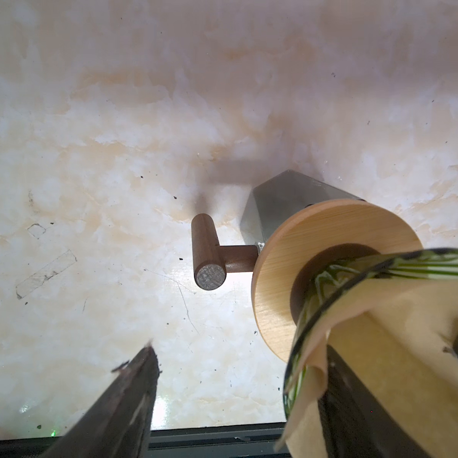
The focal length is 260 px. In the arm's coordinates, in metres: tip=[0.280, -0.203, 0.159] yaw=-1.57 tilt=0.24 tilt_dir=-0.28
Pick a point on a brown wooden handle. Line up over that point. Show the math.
Brown wooden handle: at (218, 260)
Spot straight below the gripper: (224, 285)
Error right in the picture ≈ -0.003 m
Error up in the picture ≈ 0.013 m
Picture right, in the arm's axes = (cos(yaw), sin(yaw)) = (cos(-1.57), sin(-1.57)) = (0.001, -1.000)
Picture up, in the arm's axes = (-sin(yaw), cos(yaw)) = (1.000, 0.001)
Move = error right × picture right + error up × picture up = -0.003 × (0.001, -1.000) + 0.013 × (1.000, 0.001) = (0.013, 0.003) m
Target = tip + move = (0.280, -0.203) + (0.013, 0.003) = (0.293, -0.200) m
Length of the move = √(0.013² + 0.003²) = 0.013 m
Lined up before moving (within 0.02 m)? 0.013 < 0.02, so yes
